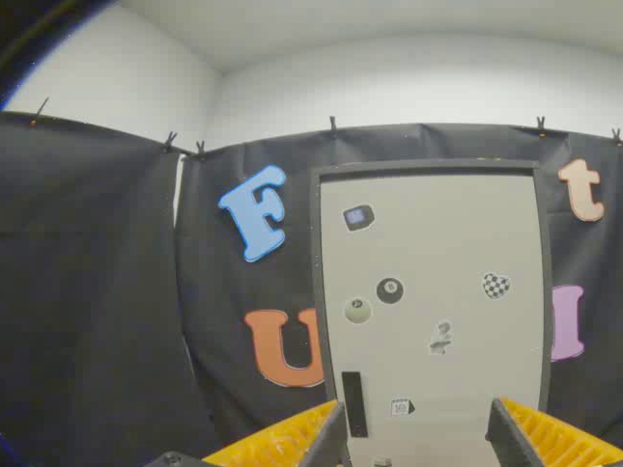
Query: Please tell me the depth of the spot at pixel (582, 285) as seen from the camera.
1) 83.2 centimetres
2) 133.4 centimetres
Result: 1
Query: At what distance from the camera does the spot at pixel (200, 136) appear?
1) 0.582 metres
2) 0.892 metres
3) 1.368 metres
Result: 3
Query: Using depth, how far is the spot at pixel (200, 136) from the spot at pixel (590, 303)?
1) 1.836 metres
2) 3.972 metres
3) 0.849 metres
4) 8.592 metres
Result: 1
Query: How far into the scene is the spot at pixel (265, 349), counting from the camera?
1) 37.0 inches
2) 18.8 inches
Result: 1
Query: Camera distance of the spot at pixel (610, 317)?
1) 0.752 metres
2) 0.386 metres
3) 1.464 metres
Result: 1
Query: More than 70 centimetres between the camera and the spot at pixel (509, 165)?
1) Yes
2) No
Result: 2
